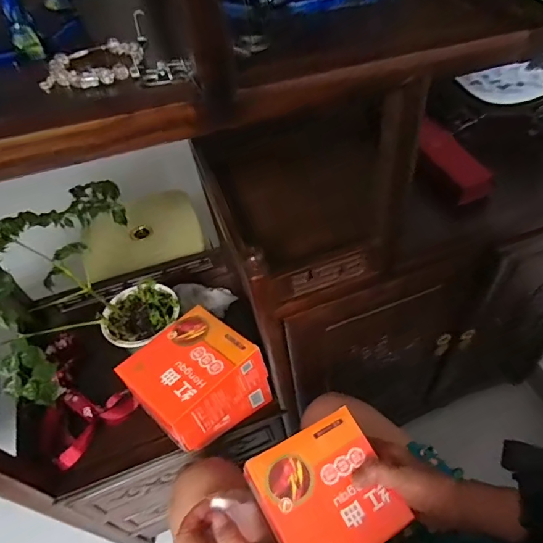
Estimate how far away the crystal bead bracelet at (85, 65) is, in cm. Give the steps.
Edge pixels: (40, 82), (144, 57)
True size ≈ 7.9 cm
Size in pixels = √((144 − 40)² + (82 − 57)²) = 107 px
Focal length ≈ 430 px
Distance from the camera = focal length × true size ÷ size in pixels = 430 × 7.9 ÷ 107 = 31.7 cm
